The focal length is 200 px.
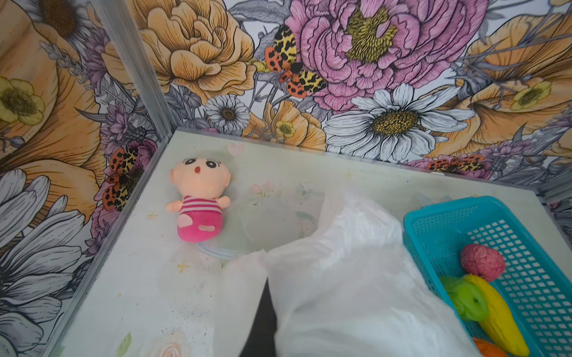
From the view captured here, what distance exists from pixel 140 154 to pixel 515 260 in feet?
3.00

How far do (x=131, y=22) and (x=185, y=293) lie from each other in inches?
20.34

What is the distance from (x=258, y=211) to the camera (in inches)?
19.41

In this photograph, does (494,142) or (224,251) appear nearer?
(224,251)

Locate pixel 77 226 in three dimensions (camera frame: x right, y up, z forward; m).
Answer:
(-0.392, -0.097, 0.389)

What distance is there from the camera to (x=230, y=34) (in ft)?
1.34

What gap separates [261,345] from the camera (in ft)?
0.20

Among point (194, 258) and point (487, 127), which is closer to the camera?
point (194, 258)

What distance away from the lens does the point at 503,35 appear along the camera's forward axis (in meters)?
0.36

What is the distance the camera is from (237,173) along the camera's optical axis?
1.776ft

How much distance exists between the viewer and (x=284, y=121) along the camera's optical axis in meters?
0.57

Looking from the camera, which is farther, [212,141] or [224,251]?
[212,141]

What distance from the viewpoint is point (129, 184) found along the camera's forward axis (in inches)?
20.08

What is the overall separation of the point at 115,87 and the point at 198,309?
1.499ft

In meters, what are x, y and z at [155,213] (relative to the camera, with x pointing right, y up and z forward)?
(-0.286, -0.088, 0.461)

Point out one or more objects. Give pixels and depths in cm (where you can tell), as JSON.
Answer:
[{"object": "pink-red ball", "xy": [482, 262], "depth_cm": 42.6}, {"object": "clear round lid", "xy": [266, 222]}, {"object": "pink plush doll", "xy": [197, 201], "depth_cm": 41.6}]

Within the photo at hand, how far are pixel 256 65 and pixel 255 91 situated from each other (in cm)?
6.3

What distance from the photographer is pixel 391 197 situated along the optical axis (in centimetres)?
55.5
